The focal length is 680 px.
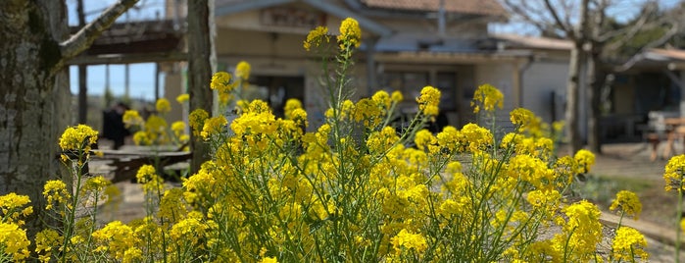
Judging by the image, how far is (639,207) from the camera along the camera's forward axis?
2.22 metres

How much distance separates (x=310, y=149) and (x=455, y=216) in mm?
546

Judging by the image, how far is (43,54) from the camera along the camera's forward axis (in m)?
3.02

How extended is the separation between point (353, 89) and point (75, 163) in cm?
109

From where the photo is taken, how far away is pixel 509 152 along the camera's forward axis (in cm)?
212

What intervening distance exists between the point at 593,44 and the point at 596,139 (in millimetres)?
2452

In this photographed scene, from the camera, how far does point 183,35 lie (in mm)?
10422

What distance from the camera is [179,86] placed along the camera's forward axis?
11477 mm

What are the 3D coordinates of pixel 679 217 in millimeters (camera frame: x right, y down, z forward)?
(828, 211, 1670)

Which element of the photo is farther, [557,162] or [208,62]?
[208,62]

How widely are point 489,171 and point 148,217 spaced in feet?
4.45

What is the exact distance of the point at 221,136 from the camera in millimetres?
2098

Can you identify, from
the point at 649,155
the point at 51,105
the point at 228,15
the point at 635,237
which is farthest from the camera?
the point at 649,155

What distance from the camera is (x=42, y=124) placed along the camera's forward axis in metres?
3.03

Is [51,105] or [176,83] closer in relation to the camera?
[51,105]

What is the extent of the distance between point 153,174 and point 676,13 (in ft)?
41.6

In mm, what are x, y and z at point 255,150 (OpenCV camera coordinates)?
(-258, 56, 2008)

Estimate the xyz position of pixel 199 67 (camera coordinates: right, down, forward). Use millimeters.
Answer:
(-739, -332, 3512)

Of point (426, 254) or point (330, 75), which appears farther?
point (330, 75)

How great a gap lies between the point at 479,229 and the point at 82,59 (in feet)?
8.09

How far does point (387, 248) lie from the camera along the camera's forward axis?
7.08 feet

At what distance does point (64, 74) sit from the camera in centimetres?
376

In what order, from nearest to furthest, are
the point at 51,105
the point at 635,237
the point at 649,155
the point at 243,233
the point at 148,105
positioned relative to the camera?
the point at 635,237
the point at 243,233
the point at 51,105
the point at 649,155
the point at 148,105
